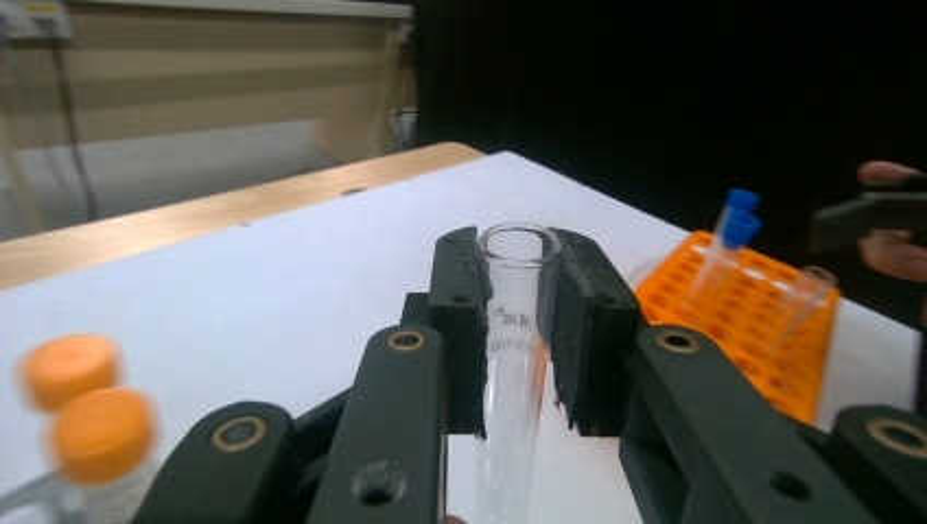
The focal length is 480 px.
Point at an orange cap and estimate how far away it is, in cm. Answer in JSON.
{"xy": [103, 429], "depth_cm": 11.2}
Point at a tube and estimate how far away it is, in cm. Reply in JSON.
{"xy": [519, 245], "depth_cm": 10.2}
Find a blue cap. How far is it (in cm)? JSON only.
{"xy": [742, 225], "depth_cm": 27.5}
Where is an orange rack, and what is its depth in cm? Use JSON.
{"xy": [731, 313], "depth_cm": 34.2}
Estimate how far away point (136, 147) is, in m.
1.906
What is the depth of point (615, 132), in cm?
122.1
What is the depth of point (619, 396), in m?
0.084
